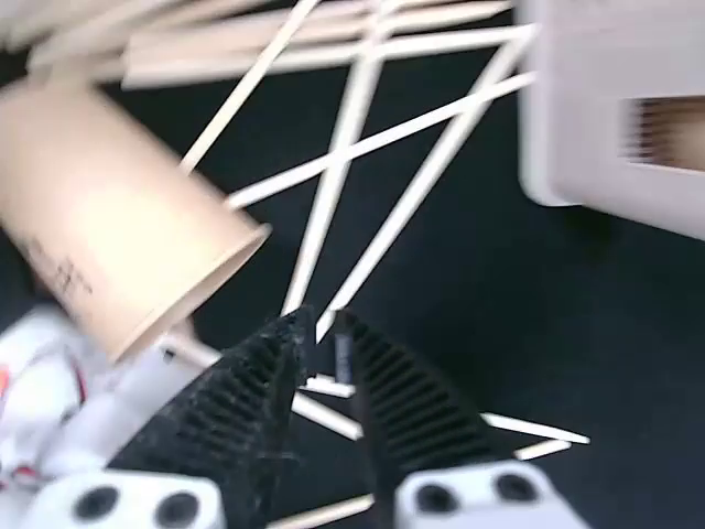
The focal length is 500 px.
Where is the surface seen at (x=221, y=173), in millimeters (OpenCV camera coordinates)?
(-56, -38, 226)

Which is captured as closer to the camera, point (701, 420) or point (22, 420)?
point (22, 420)

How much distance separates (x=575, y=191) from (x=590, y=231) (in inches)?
1.84

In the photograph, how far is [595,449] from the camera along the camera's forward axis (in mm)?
300

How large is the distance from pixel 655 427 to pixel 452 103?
0.763ft

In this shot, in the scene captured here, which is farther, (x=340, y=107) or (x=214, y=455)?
(x=340, y=107)

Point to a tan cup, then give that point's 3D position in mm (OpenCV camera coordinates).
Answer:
(111, 211), at (-76, -15, 162)

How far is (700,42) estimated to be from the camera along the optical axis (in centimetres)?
15.2

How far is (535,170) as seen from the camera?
245mm

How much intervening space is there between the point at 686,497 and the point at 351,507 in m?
0.222

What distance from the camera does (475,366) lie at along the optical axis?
27.4 centimetres

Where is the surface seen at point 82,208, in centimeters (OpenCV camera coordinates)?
(-8.5, -1.6, 16.1)

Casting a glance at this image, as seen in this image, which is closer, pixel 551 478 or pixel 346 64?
pixel 346 64

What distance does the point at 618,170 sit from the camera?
19.7cm

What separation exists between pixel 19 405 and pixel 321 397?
139mm

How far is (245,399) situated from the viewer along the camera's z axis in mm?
100

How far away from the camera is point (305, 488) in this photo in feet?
0.906

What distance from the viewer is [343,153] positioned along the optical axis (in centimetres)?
23.2
